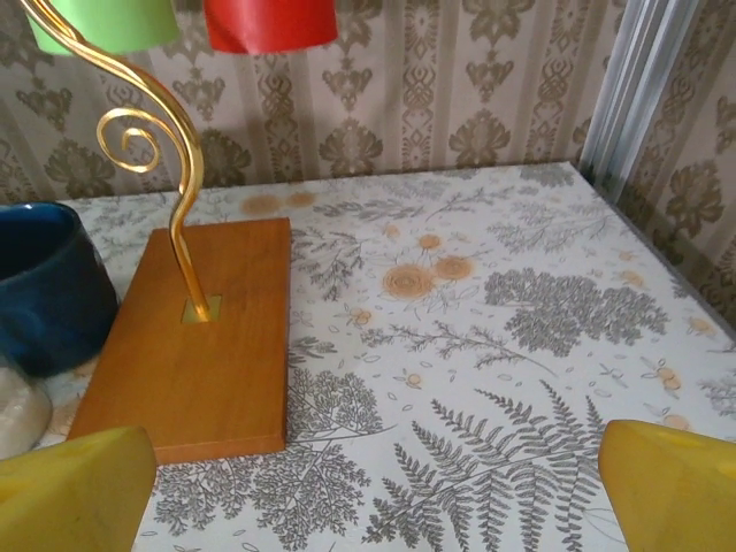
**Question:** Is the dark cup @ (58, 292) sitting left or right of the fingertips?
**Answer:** Left

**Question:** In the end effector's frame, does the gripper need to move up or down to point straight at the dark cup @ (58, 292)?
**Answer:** Down

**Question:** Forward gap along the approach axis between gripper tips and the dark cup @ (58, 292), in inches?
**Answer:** Around 6.8 in

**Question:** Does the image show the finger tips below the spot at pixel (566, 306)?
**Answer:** Yes

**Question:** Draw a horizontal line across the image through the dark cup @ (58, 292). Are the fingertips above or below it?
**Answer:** Below

